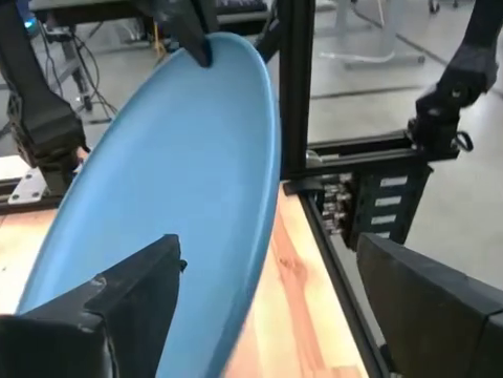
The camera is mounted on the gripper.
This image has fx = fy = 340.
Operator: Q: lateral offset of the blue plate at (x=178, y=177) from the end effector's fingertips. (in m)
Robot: Left: 0.05 m
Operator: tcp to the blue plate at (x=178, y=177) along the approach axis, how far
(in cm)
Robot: Roughly 9 cm
